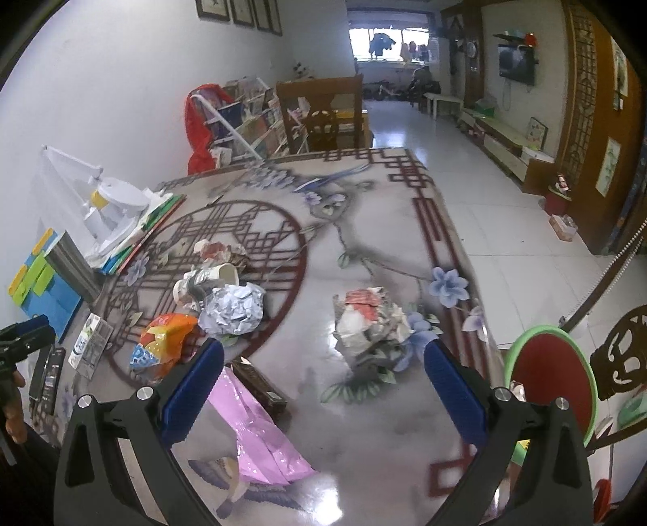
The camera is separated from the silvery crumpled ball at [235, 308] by 26 cm.
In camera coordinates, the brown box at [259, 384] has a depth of 22 cm.
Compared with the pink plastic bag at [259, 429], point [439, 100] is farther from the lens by 294 cm.
